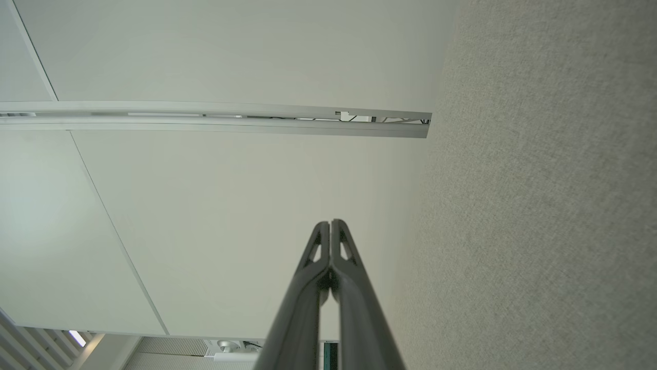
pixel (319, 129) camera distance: 697 millimetres
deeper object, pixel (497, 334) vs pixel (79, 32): Pixel (79, 32)
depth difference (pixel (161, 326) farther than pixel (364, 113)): 463 millimetres
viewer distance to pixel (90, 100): 674 millimetres
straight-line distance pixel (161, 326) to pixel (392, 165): 1227 millimetres
